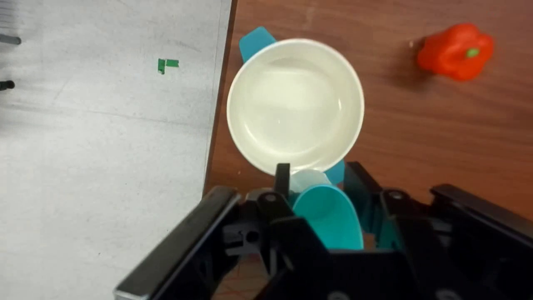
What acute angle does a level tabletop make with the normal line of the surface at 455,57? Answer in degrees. 64°
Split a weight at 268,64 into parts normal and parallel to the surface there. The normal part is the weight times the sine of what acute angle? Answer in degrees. 16°
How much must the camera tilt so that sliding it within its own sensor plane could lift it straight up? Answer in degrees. 78°
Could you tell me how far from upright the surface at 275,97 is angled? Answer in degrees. 83°
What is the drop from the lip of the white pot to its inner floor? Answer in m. 0.059 m
